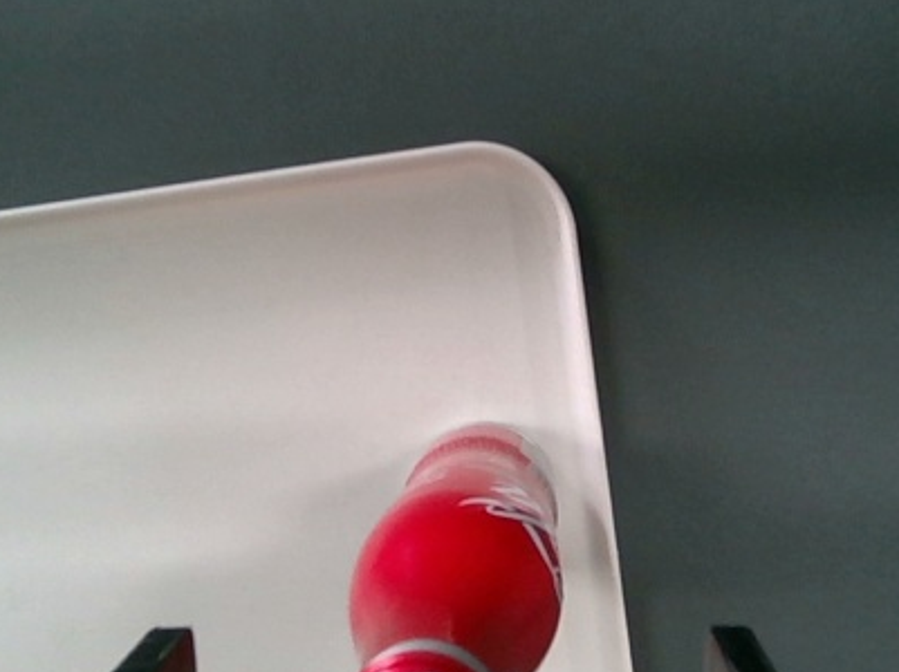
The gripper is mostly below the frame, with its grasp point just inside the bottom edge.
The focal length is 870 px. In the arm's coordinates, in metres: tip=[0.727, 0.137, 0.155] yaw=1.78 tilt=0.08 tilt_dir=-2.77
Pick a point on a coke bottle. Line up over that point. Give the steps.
Coke bottle: at (445, 614)
Spot straight below the gripper: (442, 642)
Gap right in the picture ≈ -0.001 m
Gap up in the picture ≈ -0.001 m
Picture right, in the arm's axes = (cos(yaw), sin(yaw)) = (cos(1.78), sin(1.78)) = (-0.208, 0.978)
Picture up, in the arm's axes = (-sin(yaw), cos(yaw)) = (-0.978, -0.208)
Move = gap right × picture right + gap up × picture up = -0.001 × (-0.208, 0.978) + (-0.001) × (-0.978, -0.208) = (0.001, -0.001) m
Goal = tip + move = (0.727, 0.137) + (0.001, -0.001) = (0.728, 0.136) m
Distance to move = √(0.001² + (-0.001)²) = 0.001 m
Lined up already (within 0.02 m)? 0.001 < 0.02, so yes
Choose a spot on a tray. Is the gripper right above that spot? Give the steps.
Tray: at (108, 393)
Spot straight below the gripper: (442, 642)
Gap right in the picture ≈ -0.137 m
Gap up in the picture ≈ 0.029 m
Picture right, in the arm's axes = (cos(yaw), sin(yaw)) = (cos(1.78), sin(1.78)) = (-0.208, 0.978)
Picture up, in the arm's axes = (-sin(yaw), cos(yaw)) = (-0.978, -0.208)
Move = gap right × picture right + gap up × picture up = -0.137 × (-0.208, 0.978) + 0.029 × (-0.978, -0.208) = (0.000, -0.140) m
Goal = tip + move = (0.727, 0.137) + (0.000, -0.140) = (0.727, -0.003) m
Distance to move = √(0.000² + (-0.140)²) = 0.140 m
Lined up (within 0.02 m)? 0.140 ≥ 0.02, so no
